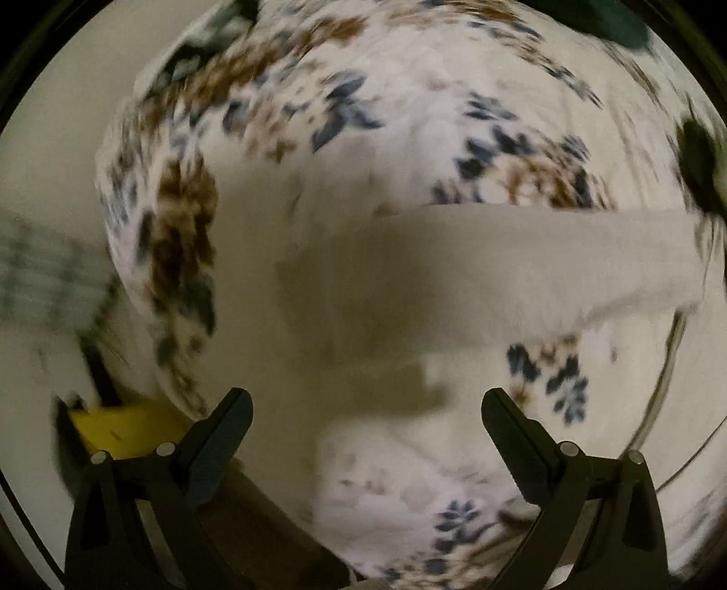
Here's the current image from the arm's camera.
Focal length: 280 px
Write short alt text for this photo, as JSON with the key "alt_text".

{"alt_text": "A gripper's two jaws above pale floral fabric with a plain beige strip of cloth across it"}

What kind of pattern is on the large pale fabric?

Blue and brown flowers and leaves

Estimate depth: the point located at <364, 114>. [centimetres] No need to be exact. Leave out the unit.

20

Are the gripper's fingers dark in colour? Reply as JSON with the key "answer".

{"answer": "yes"}

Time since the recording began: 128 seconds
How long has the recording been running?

The recording has been running for 128 seconds.

